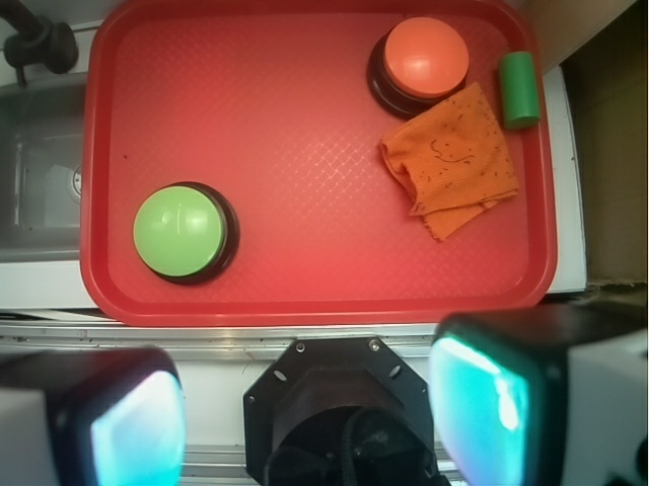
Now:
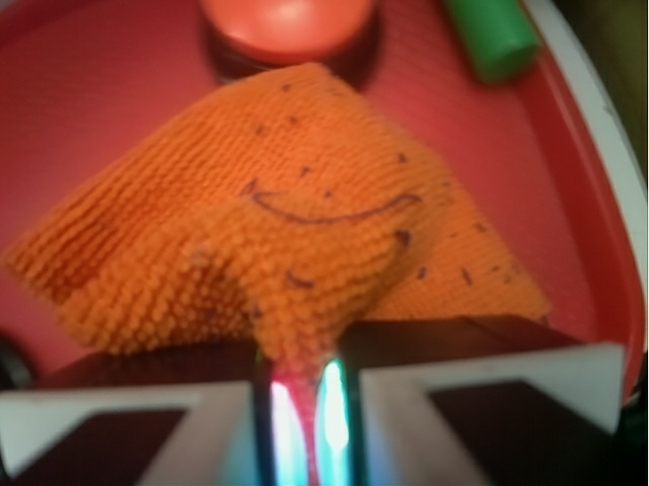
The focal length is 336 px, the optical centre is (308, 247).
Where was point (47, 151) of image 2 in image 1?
[251, 90]
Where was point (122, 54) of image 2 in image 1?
[303, 45]
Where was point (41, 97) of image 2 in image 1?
[249, 56]
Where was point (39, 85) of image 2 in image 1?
[248, 48]
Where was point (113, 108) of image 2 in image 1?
[294, 76]
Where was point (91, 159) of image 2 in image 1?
[278, 102]
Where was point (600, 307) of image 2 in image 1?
[525, 242]
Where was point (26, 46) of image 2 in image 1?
[240, 18]
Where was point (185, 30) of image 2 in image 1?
[342, 41]
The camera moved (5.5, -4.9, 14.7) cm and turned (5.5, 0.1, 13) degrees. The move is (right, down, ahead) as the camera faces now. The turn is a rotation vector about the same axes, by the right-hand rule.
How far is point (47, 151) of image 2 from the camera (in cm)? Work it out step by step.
Match in image 1: (251, 90)
Lens distortion: too large to triangulate
Depth by eye ≈ 16.1 cm
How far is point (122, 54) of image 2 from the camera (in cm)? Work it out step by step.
Match in image 1: (303, 45)
Lens distortion: too large to triangulate
Depth by eye ≈ 16.6 cm
